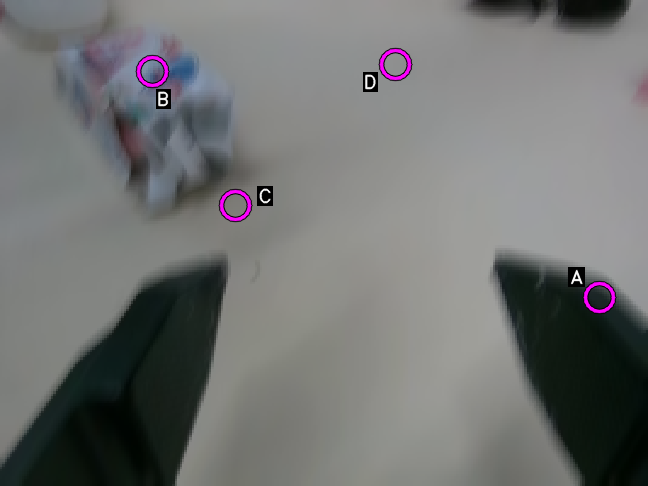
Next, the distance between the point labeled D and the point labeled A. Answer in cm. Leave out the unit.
29.1
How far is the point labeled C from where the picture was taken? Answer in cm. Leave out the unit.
18.5
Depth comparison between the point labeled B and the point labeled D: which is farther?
point labeled D
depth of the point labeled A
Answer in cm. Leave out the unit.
7.0
